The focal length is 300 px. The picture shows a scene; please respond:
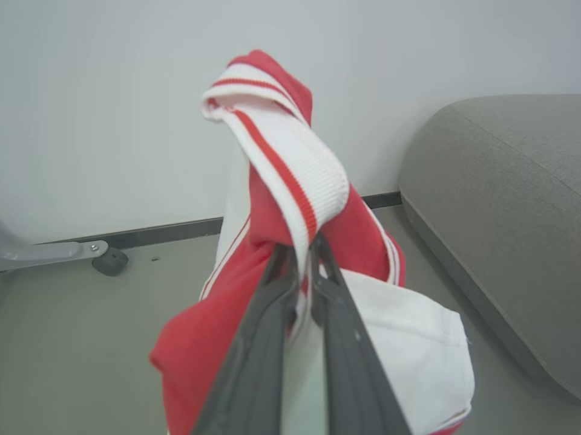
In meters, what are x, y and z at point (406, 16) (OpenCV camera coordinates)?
(0.196, -0.341, 0.490)

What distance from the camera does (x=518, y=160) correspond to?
421 mm

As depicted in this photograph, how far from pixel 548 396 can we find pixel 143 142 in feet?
2.712

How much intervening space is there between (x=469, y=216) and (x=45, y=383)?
738 millimetres

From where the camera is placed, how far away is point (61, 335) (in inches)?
19.35

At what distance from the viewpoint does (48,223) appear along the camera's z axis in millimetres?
570

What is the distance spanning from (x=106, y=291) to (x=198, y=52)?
0.463 metres

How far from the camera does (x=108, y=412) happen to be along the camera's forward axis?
41.1 centimetres

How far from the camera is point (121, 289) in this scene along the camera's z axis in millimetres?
567

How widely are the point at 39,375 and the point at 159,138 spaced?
430 mm

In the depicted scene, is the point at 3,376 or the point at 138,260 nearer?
the point at 3,376

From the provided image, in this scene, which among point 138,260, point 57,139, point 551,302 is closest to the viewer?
point 551,302

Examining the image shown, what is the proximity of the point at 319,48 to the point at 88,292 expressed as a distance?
2.020ft

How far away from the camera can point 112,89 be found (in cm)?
45.6

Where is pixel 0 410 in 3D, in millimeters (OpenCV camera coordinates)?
(-425, 282, 397)

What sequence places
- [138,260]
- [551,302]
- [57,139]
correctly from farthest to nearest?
[138,260]
[57,139]
[551,302]

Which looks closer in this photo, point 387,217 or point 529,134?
point 529,134

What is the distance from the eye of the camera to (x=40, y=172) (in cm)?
50.5

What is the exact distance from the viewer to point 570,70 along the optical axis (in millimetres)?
631

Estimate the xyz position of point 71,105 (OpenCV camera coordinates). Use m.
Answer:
(-0.337, -0.174, 0.455)

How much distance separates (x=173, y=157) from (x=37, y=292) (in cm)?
37.1

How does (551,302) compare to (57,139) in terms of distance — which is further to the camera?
(57,139)

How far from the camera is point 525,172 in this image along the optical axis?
0.409 metres
